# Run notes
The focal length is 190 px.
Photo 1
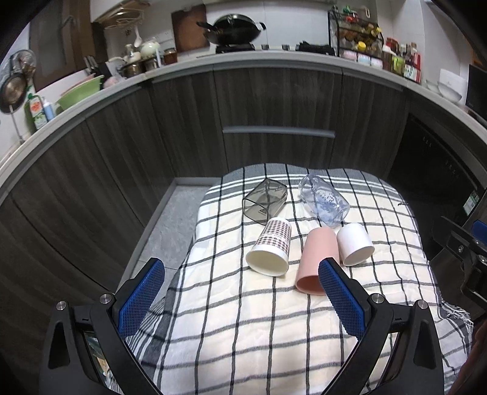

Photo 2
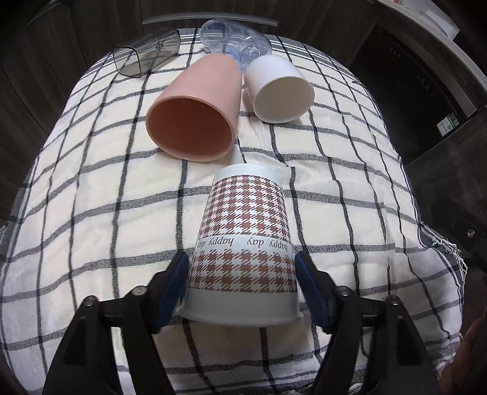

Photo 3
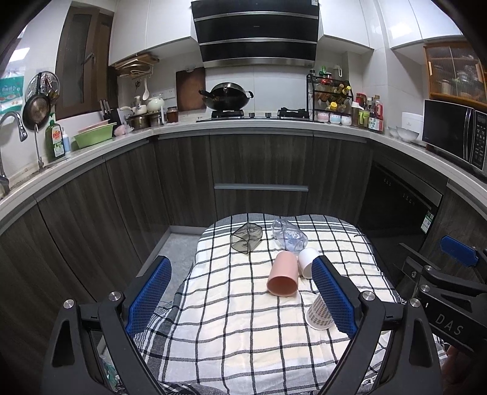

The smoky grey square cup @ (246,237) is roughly 4.4 inches across.
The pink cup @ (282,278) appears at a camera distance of 16.8 inches.
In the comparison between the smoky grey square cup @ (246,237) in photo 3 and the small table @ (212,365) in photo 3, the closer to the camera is the small table.
